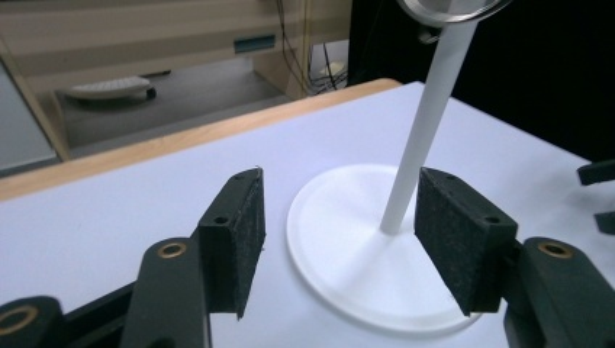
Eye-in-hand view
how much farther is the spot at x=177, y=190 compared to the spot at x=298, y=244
6.1 cm.

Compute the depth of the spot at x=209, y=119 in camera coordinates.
158.8 cm.

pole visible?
Yes.

